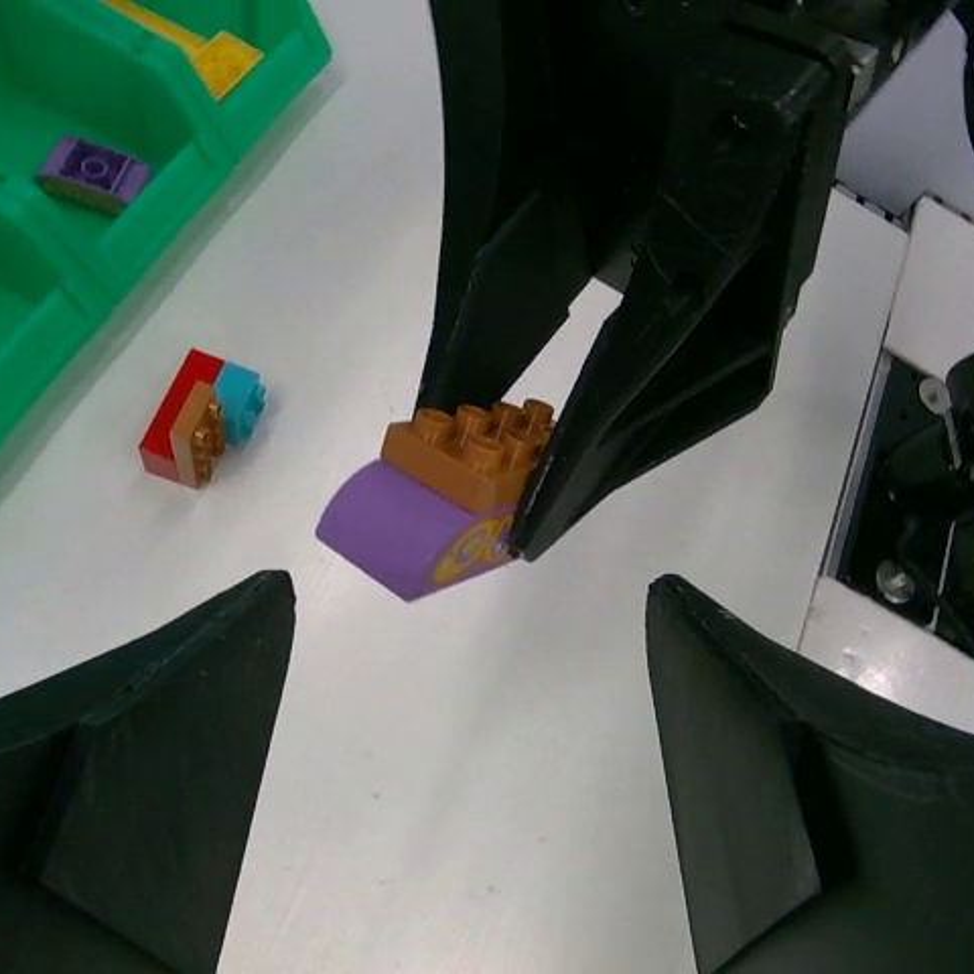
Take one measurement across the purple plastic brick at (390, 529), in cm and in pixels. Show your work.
Real size ≈ 4.4 cm
Edges: (327, 507), (497, 567)
Size in the image = √((497 − 327)² + (567 − 507)²) = 180 px
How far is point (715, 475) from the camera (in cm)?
51.8
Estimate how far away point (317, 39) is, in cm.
50.9
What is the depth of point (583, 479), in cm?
19.1
